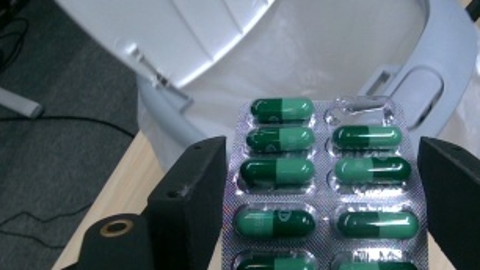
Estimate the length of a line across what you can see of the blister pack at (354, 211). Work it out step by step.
Real span ≈ 5.1 cm
Edges: (223, 211), (425, 211)
Span in pixels = 425 − 223 = 202 px
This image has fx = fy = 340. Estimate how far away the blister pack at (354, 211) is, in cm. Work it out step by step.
Depth = focal length × real span / span in pixels = 340 × 5.1 / 202 = 8.6 cm
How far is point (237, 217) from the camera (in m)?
0.082
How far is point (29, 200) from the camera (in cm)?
136.2
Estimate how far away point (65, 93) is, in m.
1.572
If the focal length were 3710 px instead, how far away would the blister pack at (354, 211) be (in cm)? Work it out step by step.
Depth = focal length × real span / span in pixels = 3710 × 5.1 / 202 = 93.7 cm
